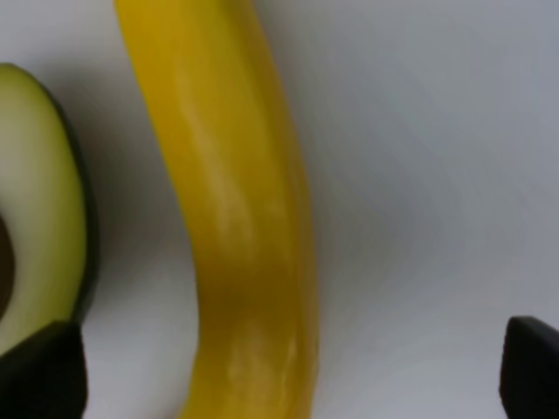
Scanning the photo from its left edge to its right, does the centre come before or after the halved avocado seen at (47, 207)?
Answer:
after
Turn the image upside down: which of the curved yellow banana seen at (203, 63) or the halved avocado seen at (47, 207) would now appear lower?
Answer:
the curved yellow banana
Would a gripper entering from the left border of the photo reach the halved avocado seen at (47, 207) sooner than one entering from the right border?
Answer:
yes
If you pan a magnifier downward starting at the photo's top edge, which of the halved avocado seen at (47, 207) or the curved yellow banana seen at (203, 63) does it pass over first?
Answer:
the curved yellow banana
